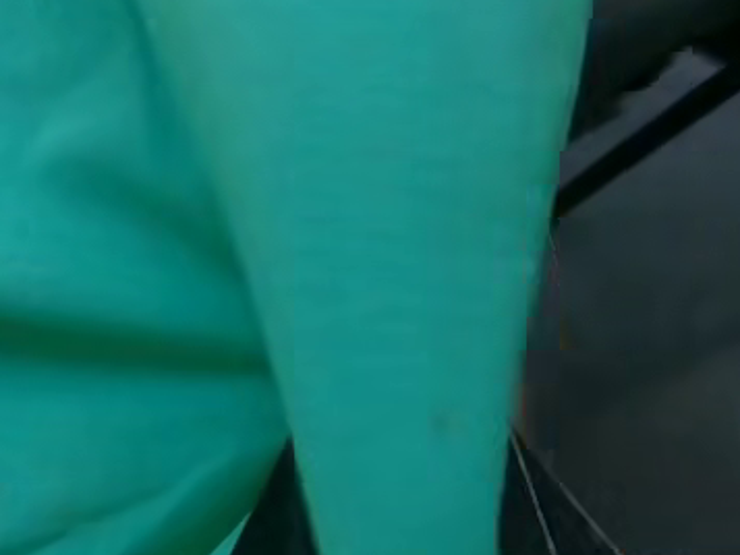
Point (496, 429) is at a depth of 0.065 m.
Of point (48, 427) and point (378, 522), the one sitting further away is point (48, 427).
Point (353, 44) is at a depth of 0.064 m.
